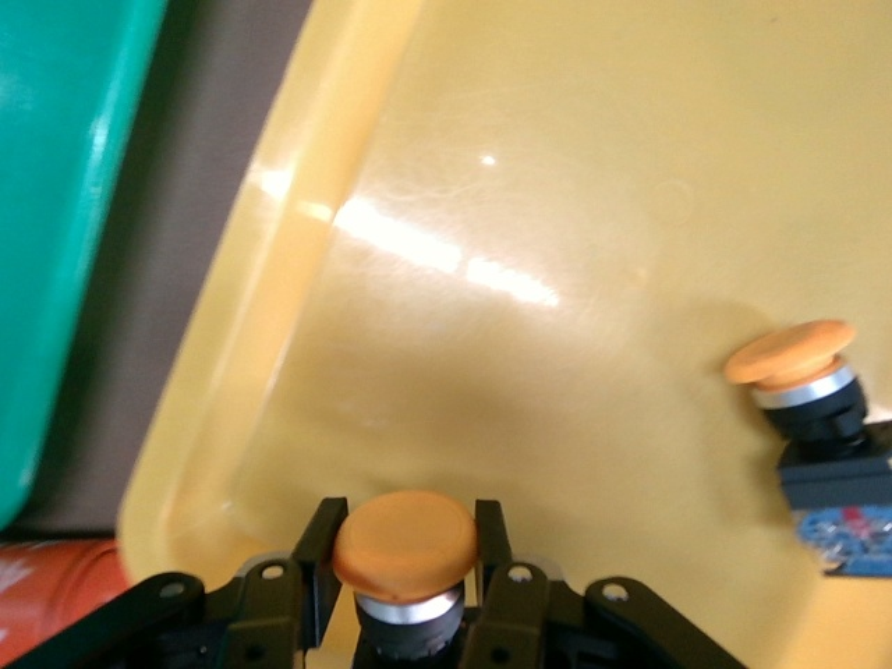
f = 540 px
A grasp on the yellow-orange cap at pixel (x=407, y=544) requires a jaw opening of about 3.4 centimeters.
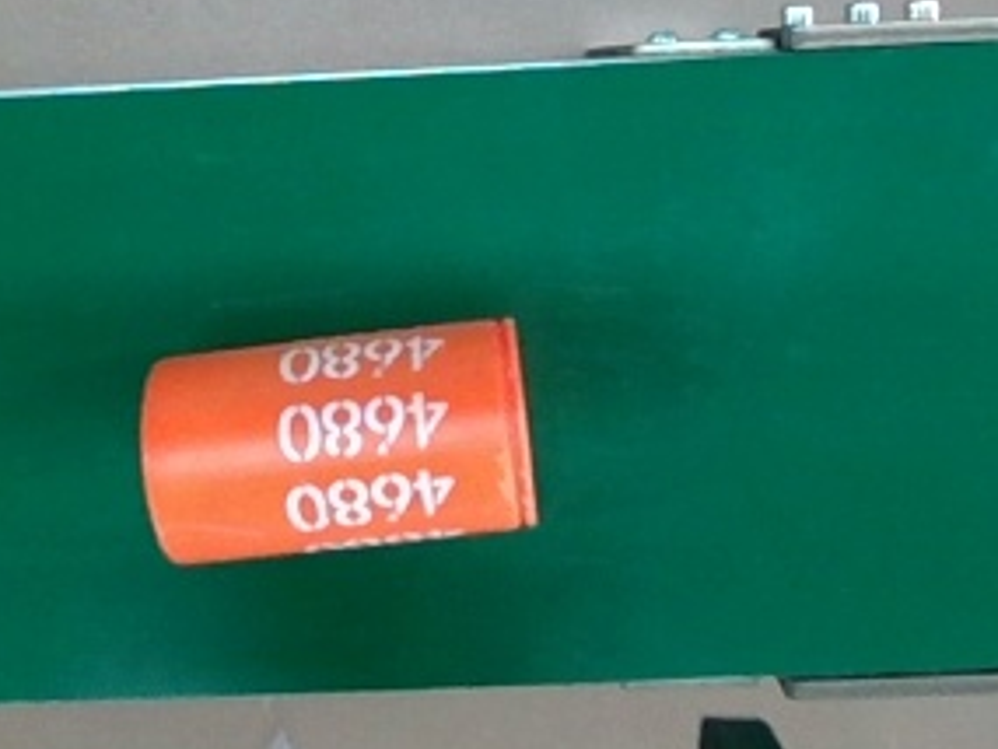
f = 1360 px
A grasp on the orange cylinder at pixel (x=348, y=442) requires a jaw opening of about 4.2 centimeters.
